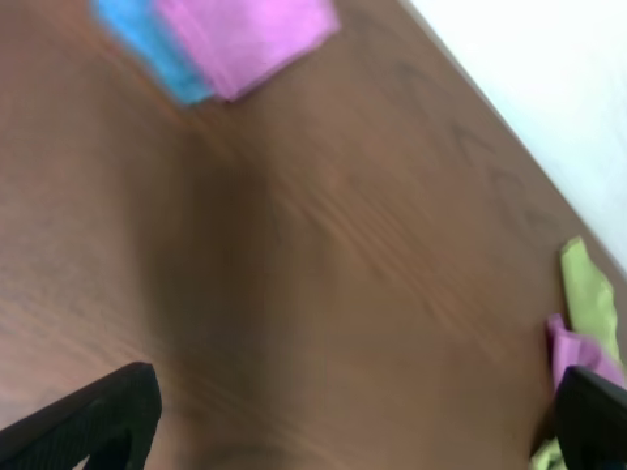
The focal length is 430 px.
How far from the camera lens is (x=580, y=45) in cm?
51.5

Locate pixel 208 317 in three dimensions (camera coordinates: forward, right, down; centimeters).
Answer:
(34.5, -8.2, 6.6)

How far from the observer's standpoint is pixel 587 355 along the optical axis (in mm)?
607

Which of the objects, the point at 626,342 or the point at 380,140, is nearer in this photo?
the point at 380,140

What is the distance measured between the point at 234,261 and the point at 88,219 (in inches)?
4.36

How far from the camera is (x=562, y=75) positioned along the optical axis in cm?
55.3

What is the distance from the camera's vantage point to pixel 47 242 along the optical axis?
297 millimetres

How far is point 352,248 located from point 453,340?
0.180 metres

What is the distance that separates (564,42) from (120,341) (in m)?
0.603

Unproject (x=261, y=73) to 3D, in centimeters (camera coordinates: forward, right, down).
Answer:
(35.9, -4.2, -13.4)

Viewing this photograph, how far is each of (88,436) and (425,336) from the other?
0.435 metres

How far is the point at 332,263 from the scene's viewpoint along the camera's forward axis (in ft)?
1.375

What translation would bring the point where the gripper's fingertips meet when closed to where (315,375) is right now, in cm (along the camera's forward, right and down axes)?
(29.1, -0.6, 9.4)

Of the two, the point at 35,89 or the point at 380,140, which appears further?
the point at 380,140

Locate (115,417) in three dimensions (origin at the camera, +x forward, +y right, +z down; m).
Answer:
(0.083, -0.037, 0.034)

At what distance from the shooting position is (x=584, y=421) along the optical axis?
7.8cm

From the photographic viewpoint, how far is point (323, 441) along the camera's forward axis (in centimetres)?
38.0

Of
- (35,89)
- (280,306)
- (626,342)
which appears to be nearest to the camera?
(35,89)

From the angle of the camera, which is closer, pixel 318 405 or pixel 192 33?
pixel 192 33

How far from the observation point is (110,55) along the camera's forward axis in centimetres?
34.0

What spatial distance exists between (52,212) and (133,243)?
5.4cm

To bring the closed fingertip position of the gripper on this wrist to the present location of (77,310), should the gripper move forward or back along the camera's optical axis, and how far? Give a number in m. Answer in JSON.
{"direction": "forward", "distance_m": 0.204}

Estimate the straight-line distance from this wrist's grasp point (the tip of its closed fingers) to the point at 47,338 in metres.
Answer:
0.264

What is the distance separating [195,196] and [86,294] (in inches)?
4.21

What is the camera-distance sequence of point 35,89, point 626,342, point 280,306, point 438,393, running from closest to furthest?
1. point 35,89
2. point 280,306
3. point 438,393
4. point 626,342

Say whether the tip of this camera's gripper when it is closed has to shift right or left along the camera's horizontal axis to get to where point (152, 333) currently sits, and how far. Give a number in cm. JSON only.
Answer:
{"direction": "left", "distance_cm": 12.5}

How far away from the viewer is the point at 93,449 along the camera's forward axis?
78mm
